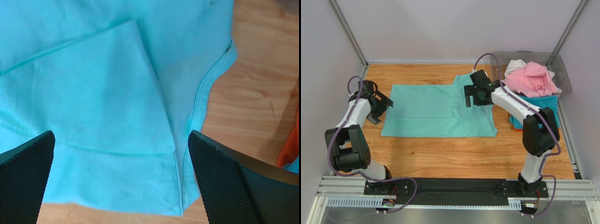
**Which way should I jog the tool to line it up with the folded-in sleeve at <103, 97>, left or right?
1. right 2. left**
2.

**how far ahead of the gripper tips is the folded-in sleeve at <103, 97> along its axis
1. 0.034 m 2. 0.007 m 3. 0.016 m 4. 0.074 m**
4.

